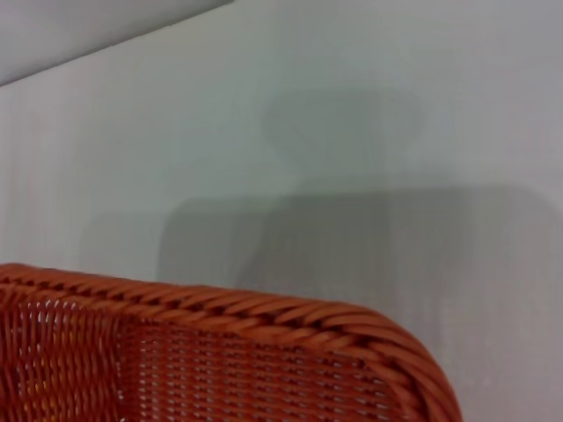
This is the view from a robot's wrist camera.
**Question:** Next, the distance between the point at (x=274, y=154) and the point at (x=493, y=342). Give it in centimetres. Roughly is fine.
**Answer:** 19 cm

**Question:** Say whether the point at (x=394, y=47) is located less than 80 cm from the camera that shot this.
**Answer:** yes

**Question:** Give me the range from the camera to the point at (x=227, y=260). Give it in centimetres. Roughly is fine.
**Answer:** 39 cm

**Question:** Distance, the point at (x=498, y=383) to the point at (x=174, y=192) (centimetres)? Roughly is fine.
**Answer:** 27 cm

